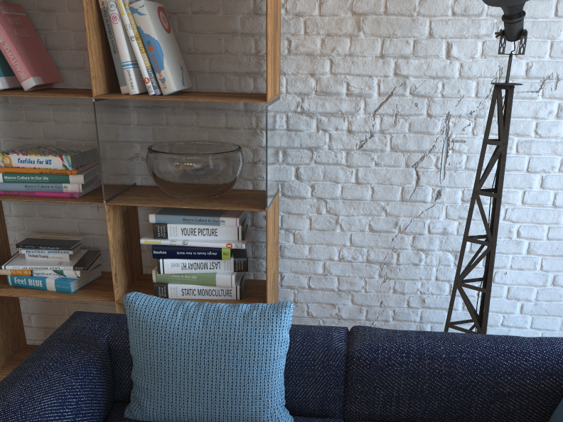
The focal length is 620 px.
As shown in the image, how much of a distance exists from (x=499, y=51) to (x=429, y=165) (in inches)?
23.6

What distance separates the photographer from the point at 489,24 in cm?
260

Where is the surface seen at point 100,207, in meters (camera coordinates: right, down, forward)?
(-0.85, -0.01, 2.99)

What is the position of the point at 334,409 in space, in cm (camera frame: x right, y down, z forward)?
(18, 65, 198)

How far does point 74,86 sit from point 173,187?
0.73 meters

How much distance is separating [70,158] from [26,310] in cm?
104

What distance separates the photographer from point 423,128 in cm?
272

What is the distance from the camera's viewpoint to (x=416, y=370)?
1903 millimetres

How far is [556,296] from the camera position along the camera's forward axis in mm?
2822

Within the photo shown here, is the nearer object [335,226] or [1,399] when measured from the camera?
[1,399]

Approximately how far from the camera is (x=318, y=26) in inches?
106

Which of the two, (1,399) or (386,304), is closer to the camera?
(1,399)

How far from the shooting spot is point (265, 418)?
1.83 m

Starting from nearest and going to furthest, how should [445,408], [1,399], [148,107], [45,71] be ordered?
[1,399] → [445,408] → [45,71] → [148,107]

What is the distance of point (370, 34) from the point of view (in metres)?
2.67

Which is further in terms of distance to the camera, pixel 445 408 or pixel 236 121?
pixel 236 121

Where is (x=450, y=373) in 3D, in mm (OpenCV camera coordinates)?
(532, 505, 1885)

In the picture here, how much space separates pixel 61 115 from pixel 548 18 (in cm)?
208

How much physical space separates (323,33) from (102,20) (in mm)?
865

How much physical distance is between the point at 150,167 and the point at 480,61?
4.60ft

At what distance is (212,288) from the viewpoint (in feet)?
8.68

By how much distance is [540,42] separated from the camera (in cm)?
260

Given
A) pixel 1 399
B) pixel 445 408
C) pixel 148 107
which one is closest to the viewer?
pixel 1 399
